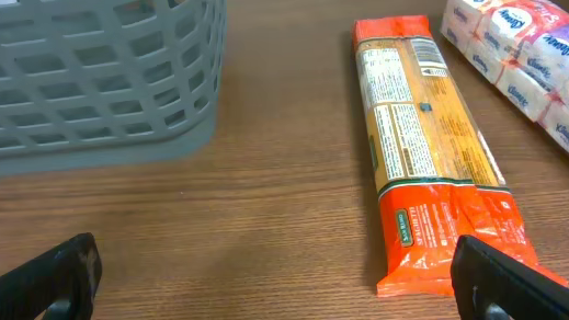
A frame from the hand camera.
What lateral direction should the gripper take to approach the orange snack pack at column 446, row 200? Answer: right
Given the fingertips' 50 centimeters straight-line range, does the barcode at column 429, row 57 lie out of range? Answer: no
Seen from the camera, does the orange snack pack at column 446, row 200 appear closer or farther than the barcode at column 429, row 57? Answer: closer
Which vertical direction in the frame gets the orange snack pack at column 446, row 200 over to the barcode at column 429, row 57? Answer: up
